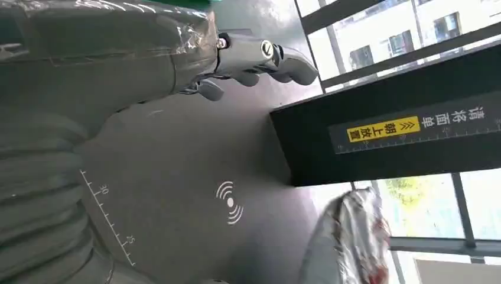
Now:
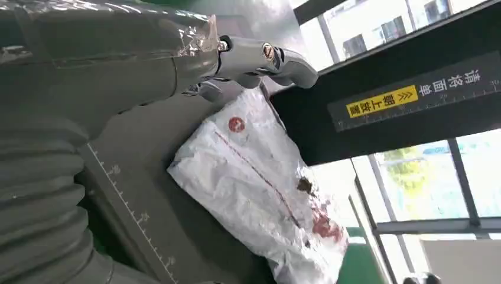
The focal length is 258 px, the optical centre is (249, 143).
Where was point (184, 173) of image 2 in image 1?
moved
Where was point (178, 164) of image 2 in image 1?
moved
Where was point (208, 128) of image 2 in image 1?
moved
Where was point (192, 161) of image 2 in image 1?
moved
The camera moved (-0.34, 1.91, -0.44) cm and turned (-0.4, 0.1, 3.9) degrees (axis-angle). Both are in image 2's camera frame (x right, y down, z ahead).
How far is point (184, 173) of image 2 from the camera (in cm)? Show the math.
Match in image 1: it moved, so can't triangulate
Depth by eye ≈ 20.7 cm
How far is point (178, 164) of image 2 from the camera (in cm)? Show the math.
Match in image 1: it moved, so can't triangulate
Depth by eye ≈ 20.8 cm
